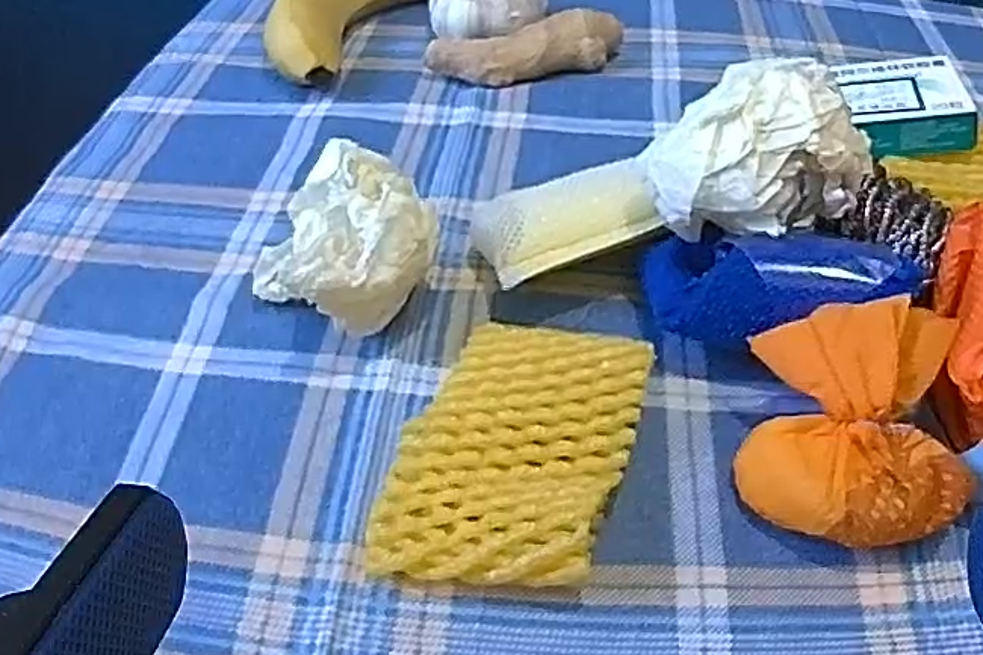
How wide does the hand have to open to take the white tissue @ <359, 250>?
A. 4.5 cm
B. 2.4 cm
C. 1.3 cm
A. 4.5 cm
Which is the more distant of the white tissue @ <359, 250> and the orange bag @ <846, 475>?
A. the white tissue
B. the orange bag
A. the white tissue
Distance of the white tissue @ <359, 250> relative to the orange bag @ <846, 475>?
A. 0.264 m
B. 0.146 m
B. 0.146 m
